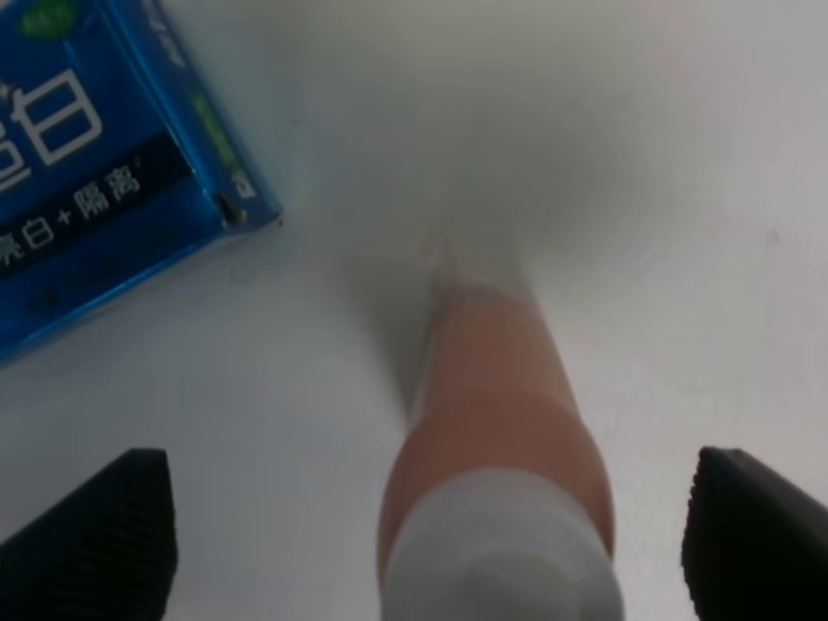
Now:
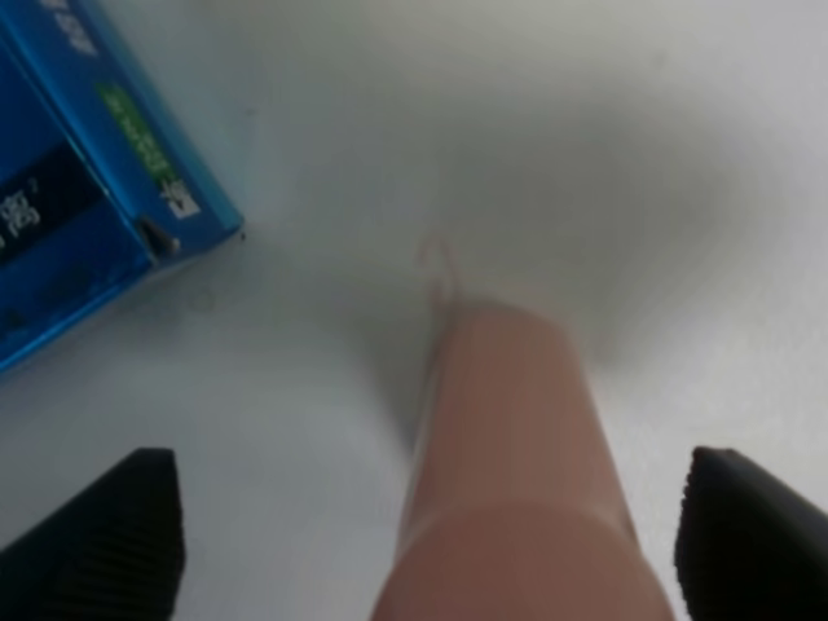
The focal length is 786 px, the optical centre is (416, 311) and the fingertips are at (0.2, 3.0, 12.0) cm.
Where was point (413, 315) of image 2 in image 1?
[414, 295]
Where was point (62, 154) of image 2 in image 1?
[162, 139]
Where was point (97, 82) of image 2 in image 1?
[187, 89]
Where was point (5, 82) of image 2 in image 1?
[124, 82]
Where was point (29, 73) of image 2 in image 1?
[143, 77]
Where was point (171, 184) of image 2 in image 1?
[237, 171]
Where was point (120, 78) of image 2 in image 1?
[201, 88]
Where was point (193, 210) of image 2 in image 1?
[251, 193]
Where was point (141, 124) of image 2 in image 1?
[216, 125]
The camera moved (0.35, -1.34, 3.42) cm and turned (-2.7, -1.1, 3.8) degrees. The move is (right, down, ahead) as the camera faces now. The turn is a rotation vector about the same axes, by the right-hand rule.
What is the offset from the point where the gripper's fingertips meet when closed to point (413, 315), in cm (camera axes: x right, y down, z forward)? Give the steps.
Same point in image 1: (414, 295)
Lens distortion: small
Corrected for the turn = (414, 295) rotated by (2.7, 1.1, -3.8) degrees = (427, 258)
Parallax in y = 258 - 315 = -57 px
Pixels from centre = 258 - 311 = -53 px
Depth = (focal length * move down - pixels from centre * move ahead) / parallax = (786 * (-1.34) - (-53) * 3.42) / (-57) = (-1053.24 - (-181.26)) / (-57) = -871.98 / (-57) = 15.3 cm
Right of the camera = (x - centre x) * depth / focal length = (413 - 416) * 15.3 / 786 = -0.1 cm
Down from the camera = (y - centre y) * depth / focal length = (315 - 311) * 15.3 / 786 = 0.1 cm
From the fingertips = (right, down, depth) - fingertips = (-0.1, 0.1, 15.3) - (0.2, 3.0, 12.0) = (-0.3, -2.9, 3.3) cm
Is that point where the fingertips would close? no
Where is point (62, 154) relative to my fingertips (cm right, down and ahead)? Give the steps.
Same point in image 1: (162, 139)
Lens distortion: small
Corrected for the turn = (162, 139) rotated by (2.7, 1.1, -3.8) degrees = (164, 118)
Parallax in x = 164 - 62 = 102 px
Pixels from centre = 164 - 416 = -252 px
Depth = (focal length * move right - pixels from centre * move ahead) / parallax = (786 * 0.35 - (-252) * 3.42) / 102 = (275.1 - (-861.84)) / 102 = 1136.94 / 102 = 11.1 cm
Right of the camera = (x - centre x) * depth / focal length = (62 - 416) * 11.1 / 786 = -5.0 cm
Down from the camera = (y - centre y) * depth / focal length = (154 - 311) * 11.1 / 786 = -2.2 cm
From the fingertips = (right, down, depth) - fingertips = (-5.0, -2.2, 11.1) - (0.2, 3.0, 12.0) = (-5.2, -5.2, -0.9) cm
Is that point where the fingertips would close? no
